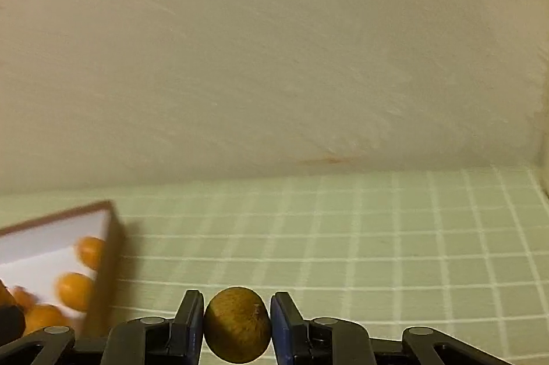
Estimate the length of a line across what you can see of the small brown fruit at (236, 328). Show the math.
Actual size ≈ 2.2 cm
Edge pixels: (224, 289), (248, 362)
Size in pixels = √((248 - 224)² + (362 - 289)²) = 77 px
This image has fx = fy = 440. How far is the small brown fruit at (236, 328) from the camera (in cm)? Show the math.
Depth = focal length · actual size / size in pixels = 440 · 2.2 / 77 = 12.6 cm
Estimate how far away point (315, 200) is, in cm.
44.0
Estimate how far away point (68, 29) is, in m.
0.49
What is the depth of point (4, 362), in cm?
7.5
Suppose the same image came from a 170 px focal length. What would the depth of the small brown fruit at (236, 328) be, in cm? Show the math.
Depth = focal length · actual size / size in pixels = 170 · 2.2 / 77 = 4.9 cm
